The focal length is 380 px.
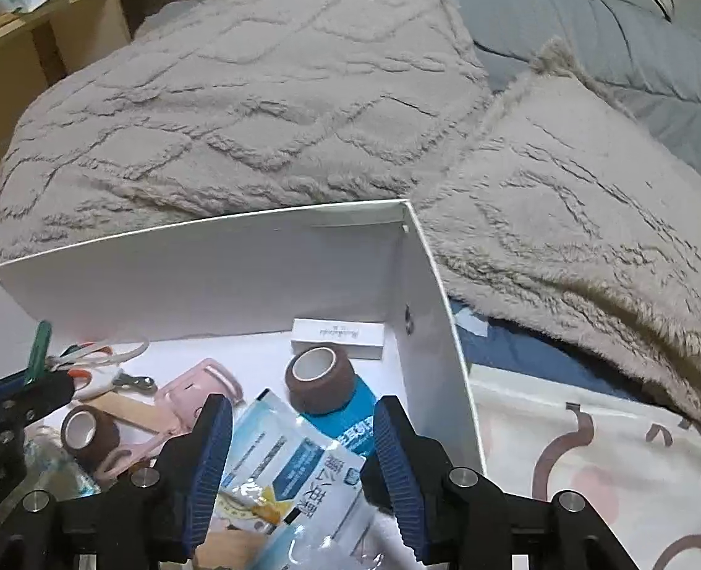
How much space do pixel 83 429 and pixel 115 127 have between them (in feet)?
0.968

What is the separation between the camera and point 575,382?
24.4 centimetres

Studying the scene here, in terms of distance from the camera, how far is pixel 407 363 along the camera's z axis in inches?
9.68

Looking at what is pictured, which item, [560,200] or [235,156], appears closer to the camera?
[560,200]

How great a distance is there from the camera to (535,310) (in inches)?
10.40

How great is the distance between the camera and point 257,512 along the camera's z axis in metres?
0.176

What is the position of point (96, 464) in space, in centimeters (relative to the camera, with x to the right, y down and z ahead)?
(-17.2, 12.3, 19.9)

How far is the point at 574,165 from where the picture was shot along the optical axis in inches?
11.78

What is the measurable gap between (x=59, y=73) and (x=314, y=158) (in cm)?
81.7

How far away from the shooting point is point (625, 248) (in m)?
0.243

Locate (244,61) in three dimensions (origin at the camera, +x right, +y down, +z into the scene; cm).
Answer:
(-10.8, -24.8, 35.6)

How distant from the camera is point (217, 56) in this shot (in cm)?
35.5

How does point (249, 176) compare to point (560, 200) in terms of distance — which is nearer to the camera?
point (560, 200)

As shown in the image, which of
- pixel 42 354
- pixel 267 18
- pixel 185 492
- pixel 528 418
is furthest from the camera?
pixel 267 18

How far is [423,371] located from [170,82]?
0.381 metres

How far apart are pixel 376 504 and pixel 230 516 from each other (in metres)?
0.086

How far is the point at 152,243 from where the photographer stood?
20.4 cm

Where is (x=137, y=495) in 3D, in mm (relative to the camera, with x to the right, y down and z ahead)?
(-43, 44, 61)

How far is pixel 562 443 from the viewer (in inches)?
8.18

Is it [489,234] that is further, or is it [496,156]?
[496,156]

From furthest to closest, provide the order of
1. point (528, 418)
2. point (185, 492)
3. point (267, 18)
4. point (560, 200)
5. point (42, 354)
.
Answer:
point (267, 18) > point (560, 200) > point (528, 418) > point (42, 354) > point (185, 492)

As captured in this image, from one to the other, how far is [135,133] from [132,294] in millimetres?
190

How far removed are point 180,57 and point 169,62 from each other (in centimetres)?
1.4
